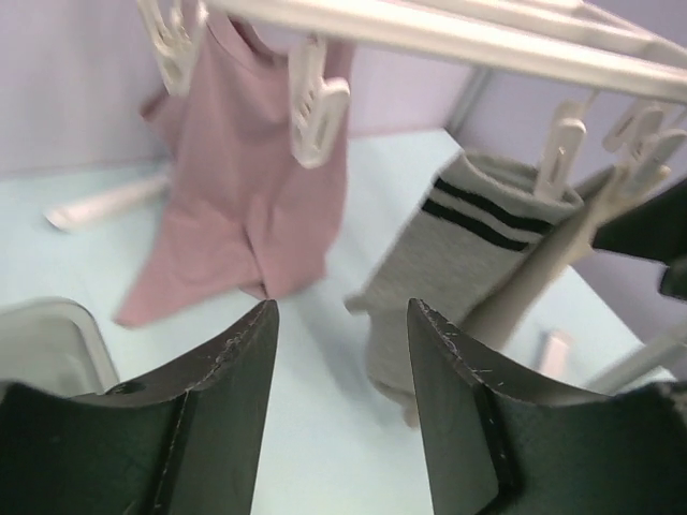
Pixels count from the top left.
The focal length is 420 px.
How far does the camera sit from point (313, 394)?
Around 495 mm.
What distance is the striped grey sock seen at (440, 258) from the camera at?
293 mm or so.
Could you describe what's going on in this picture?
A white drying rack with plastic clips hangs over a pale tabletop, with a pink cloth and a grey fabric item with two dark stripes hanging from it. Two dark gripper fingers reach in from the bottom of the view. Part of a grey tray or container is visible at the left, and a plain light wall is behind.
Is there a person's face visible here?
No, there is no face in view.
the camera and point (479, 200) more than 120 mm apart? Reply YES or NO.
YES
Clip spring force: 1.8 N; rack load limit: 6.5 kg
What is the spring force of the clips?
The clip spring force is 1.8 N.
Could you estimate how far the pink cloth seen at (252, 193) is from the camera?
Roughly 559 mm.
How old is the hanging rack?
The photo gives no way to tell how old the rack is.
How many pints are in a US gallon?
Eight pints.
